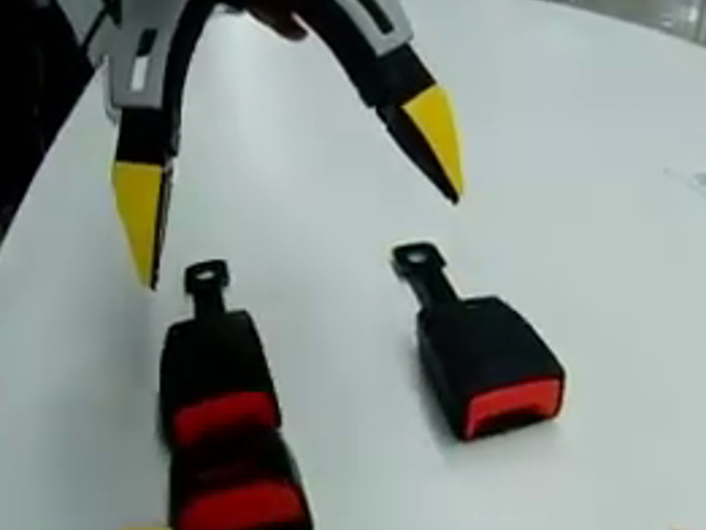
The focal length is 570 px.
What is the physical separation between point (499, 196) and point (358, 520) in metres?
0.287

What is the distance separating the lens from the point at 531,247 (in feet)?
1.165

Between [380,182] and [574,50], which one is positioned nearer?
[380,182]

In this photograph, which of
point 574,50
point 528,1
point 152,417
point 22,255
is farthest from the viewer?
point 528,1

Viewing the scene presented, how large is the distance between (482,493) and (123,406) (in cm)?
17.1

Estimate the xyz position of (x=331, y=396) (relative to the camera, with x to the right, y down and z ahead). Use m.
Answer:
(-0.010, 0.060, 0.257)

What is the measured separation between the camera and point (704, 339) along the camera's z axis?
268 mm

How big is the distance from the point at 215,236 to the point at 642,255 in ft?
0.950

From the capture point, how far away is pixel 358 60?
222mm

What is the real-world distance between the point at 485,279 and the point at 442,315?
78mm

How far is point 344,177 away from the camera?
0.469m

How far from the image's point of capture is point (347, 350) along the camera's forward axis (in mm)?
285

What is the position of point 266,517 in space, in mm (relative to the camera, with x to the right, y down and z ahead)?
(-31, 87, 185)

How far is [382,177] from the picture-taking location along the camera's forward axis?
0.465 meters

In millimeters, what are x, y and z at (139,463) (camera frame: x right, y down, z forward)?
(-94, 85, 227)

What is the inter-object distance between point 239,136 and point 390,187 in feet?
0.695

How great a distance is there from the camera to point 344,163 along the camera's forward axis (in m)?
0.491

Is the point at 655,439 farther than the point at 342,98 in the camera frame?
No

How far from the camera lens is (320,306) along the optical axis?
12.50 inches

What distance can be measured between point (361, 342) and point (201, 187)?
24.8 centimetres

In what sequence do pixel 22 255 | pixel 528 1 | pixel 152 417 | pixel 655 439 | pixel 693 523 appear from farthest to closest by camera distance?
1. pixel 528 1
2. pixel 22 255
3. pixel 152 417
4. pixel 655 439
5. pixel 693 523

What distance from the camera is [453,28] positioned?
3.223 ft

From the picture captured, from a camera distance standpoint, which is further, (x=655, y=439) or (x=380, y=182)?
(x=380, y=182)
